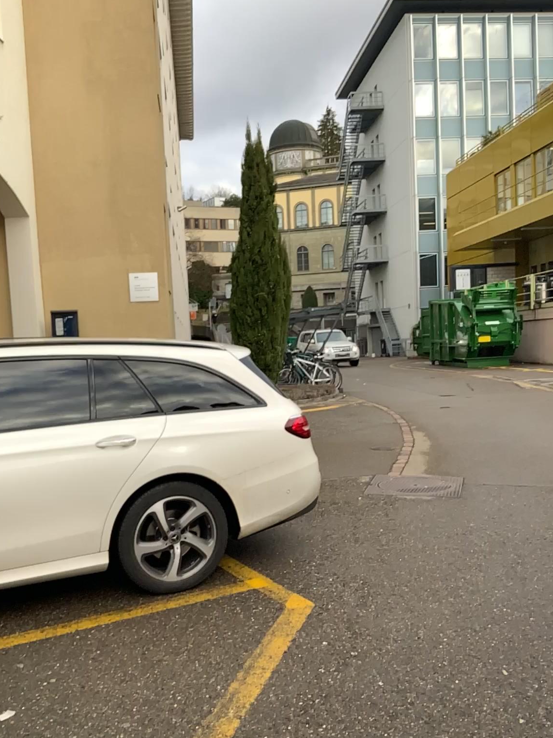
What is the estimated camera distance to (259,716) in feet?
9.89

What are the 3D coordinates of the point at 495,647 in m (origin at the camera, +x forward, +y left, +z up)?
(3.60, -1.02, -1.30)

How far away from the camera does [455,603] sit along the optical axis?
4.12 meters

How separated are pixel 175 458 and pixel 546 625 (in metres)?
2.14

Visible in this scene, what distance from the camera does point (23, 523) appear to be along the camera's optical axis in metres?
4.03

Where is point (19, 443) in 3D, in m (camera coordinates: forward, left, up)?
(4.08, 1.36, -0.40)

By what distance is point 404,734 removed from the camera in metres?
2.86

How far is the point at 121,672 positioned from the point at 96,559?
0.90 m

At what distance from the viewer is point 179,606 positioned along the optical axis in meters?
4.16

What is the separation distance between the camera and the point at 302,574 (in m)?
4.61

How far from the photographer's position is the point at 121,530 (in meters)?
4.34

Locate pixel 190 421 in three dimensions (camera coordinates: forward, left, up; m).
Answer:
(4.69, 0.52, -0.32)

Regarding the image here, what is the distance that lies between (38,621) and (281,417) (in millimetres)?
1867

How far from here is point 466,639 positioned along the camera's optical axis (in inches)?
145

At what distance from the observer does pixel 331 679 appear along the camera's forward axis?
130 inches
